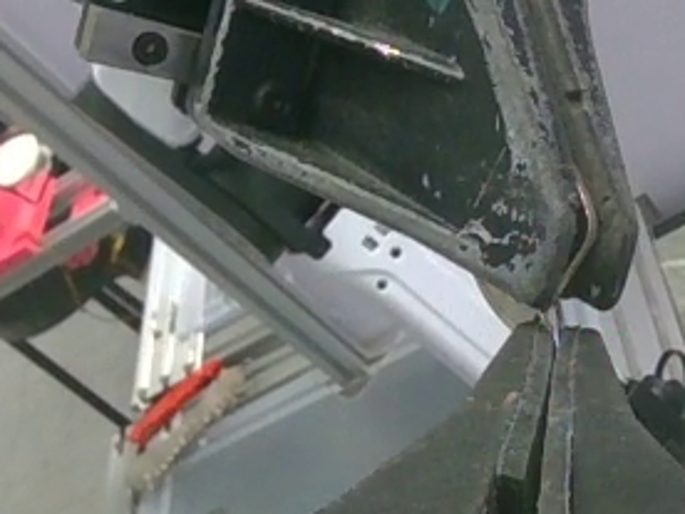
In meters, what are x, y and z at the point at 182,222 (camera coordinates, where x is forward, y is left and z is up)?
(0.855, 0.114, 0.027)

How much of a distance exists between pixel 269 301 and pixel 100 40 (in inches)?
28.97

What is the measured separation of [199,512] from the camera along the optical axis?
3.350 ft

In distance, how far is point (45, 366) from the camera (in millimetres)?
1969

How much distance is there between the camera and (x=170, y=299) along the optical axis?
127.6 cm

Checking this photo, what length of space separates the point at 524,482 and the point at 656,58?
0.762m

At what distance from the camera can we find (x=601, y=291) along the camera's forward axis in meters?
0.141

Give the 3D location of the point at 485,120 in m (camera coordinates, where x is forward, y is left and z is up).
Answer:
(0.152, -0.020, 0.019)

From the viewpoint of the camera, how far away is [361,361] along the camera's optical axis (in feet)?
3.206

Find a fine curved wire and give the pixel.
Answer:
[577,266]

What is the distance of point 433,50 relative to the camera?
6.44 inches

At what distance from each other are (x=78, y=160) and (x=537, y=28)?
0.695 m

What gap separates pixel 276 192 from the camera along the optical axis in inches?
21.62

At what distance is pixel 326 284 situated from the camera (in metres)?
0.936
